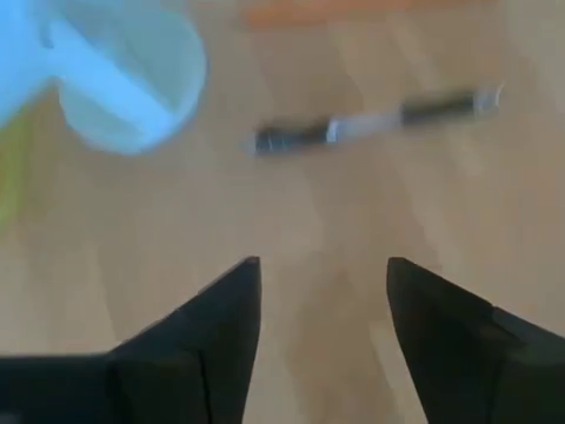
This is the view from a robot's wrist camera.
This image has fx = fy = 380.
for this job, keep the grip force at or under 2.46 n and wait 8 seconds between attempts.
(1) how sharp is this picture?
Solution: pretty blurry
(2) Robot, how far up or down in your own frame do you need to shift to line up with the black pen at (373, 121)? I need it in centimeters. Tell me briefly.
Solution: 2.6 centimetres up in the tool frame.
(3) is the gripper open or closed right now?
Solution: it's open
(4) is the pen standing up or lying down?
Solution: the pen is lying flat on its side.
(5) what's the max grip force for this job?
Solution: the grip force limit is 2.46 n.
